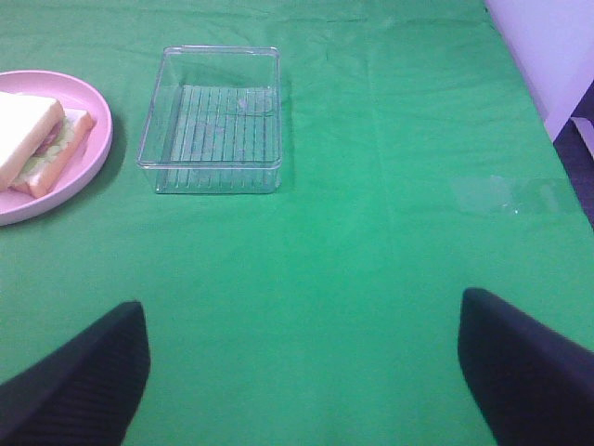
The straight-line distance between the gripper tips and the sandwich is 423 millimeters.
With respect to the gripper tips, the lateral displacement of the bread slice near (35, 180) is 233 millimeters to the left.
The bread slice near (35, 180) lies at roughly 431 millimeters from the camera.
